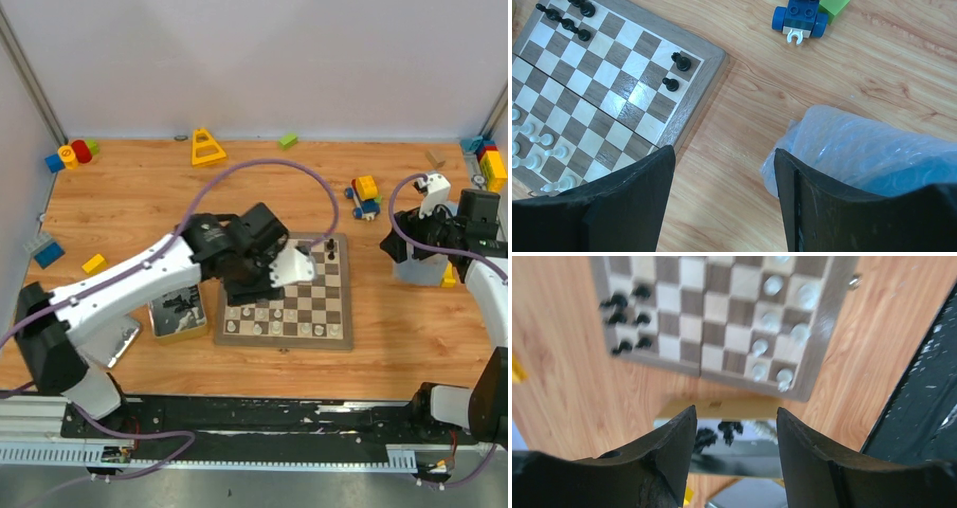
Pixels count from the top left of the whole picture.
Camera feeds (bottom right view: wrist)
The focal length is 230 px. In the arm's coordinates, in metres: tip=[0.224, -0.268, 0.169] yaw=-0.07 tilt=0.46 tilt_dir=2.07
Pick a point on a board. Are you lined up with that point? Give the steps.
Board: pixel (722, 325)
Going straight down, the gripper lands at: (766, 346)
Error right in the picture ~ -0.053 m
Error up in the picture ~ 0.019 m
Picture right, in the arm's axes = (cos(yaw), sin(yaw)) = (cos(-0.07), sin(-0.07)) = (0.998, -0.070)
Picture up, in the arm's axes = (-sin(yaw), cos(yaw)) = (0.070, 0.998)
Move = error right * picture right + error up * picture up = -0.053 * (0.998, -0.070) + 0.019 * (0.070, 0.998) = (-0.052, 0.023) m
Target = tip + move = (0.224, -0.268) + (-0.052, 0.023) = (0.172, -0.245) m
Length of the move = sqrt((-0.052)**2 + 0.023**2) = 0.057 m
Lined up (within 0.02 m)? 0.057 >= 0.02, so no
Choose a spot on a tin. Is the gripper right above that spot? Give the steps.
Tin: pixel (743, 409)
Going straight down, the gripper lands at: (766, 346)
Error right in the picture ~ -0.025 m
Error up in the picture ~ -0.093 m
Picture right, in the arm's axes = (cos(yaw), sin(yaw)) = (cos(-0.07), sin(-0.07)) = (0.998, -0.070)
Picture up, in the arm's axes = (-sin(yaw), cos(yaw)) = (0.070, 0.998)
Move = error right * picture right + error up * picture up = -0.025 * (0.998, -0.070) + (-0.093) * (0.070, 0.998) = (-0.031, -0.091) m
Target = tip + move = (0.224, -0.268) + (-0.031, -0.091) = (0.193, -0.359) m
Length of the move = sqrt((-0.031)**2 + (-0.091)**2) = 0.096 m
Lined up (within 0.02 m)? 0.096 >= 0.02, so no
